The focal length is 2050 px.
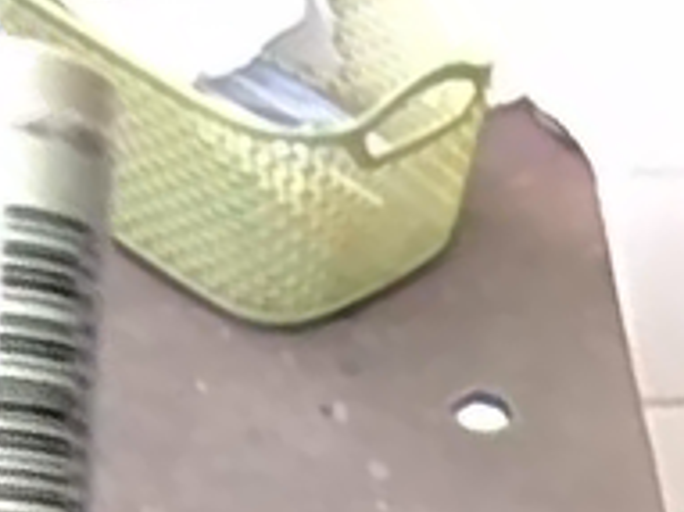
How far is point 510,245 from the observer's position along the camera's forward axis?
2.412ft

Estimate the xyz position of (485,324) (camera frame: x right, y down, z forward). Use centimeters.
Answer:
(4.9, 2.3, 69.4)

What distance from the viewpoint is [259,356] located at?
0.666 meters

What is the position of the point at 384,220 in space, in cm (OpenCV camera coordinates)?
(1.4, -1.1, 66.3)

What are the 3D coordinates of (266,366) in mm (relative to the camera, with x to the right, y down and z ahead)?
(-24, 36, 663)

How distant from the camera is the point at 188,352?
661 mm

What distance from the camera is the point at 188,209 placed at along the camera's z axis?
2.137 feet

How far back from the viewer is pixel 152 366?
650mm

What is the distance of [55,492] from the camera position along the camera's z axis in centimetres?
13.6

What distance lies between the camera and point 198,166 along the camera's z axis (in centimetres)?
63.9

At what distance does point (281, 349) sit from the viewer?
2.203 feet

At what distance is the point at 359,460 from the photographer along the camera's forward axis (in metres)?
0.627
